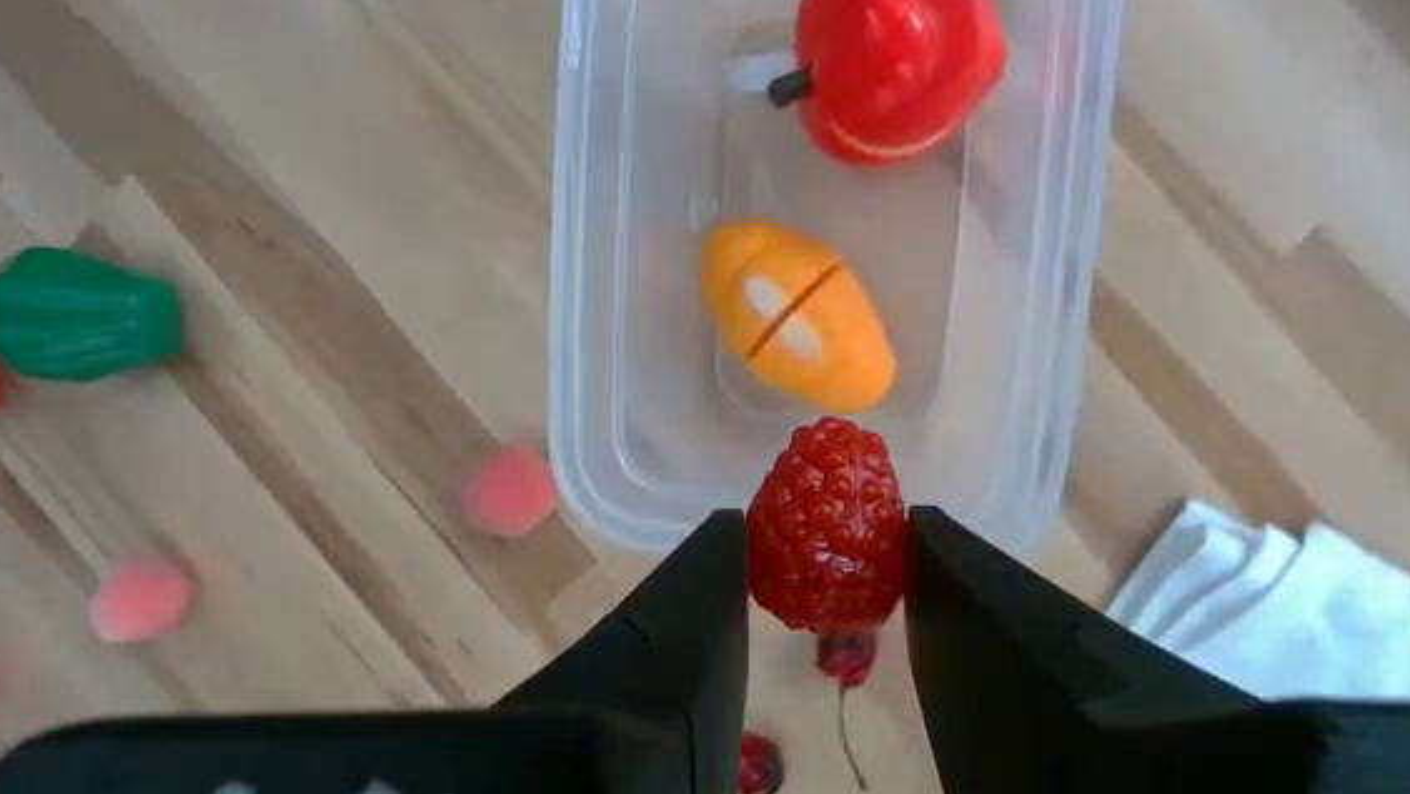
If the two objects were slid sideways until they lined up along the camera's line of sight, which would block the other from view, the tupperware or the red berry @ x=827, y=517?
the red berry

Suppose a camera move to centre the tupperware is too large. Which side of centre will the tupperware end up on, left or right?
left

